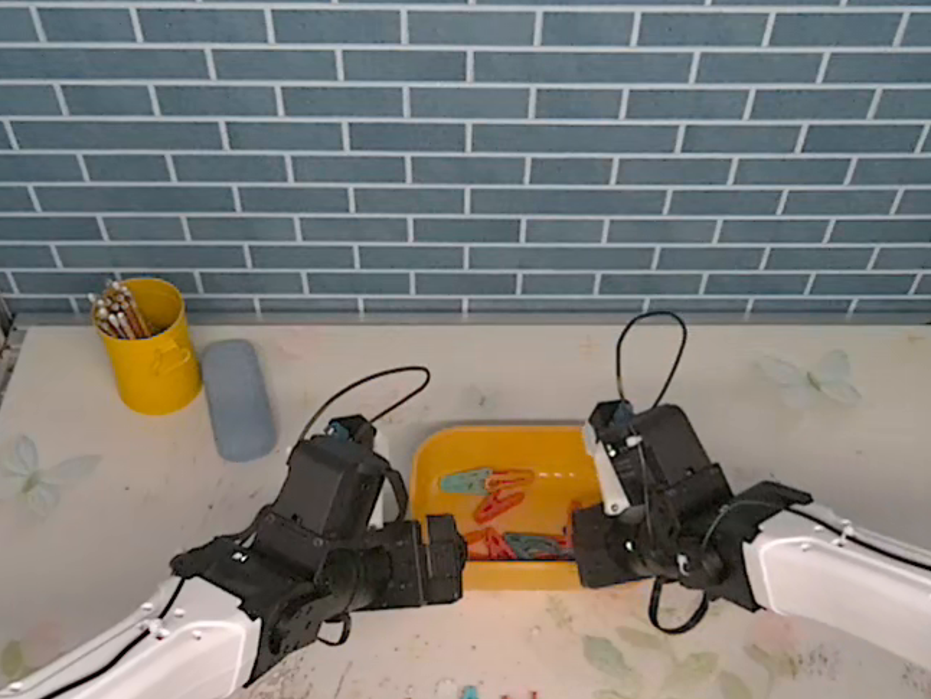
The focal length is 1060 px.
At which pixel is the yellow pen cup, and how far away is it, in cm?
(157, 371), 107.7 cm
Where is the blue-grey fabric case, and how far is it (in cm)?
(239, 408), 112.0 cm
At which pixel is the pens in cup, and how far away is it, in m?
(114, 312), 1.000 m
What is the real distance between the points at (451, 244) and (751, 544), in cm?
61.8
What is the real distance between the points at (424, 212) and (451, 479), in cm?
29.5
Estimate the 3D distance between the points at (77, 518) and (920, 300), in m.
0.984
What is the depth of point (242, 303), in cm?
126.3
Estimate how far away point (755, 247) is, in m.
1.197
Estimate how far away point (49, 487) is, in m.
1.088
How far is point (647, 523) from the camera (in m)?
0.789
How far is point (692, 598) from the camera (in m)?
1.005
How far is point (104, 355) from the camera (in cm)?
109.3
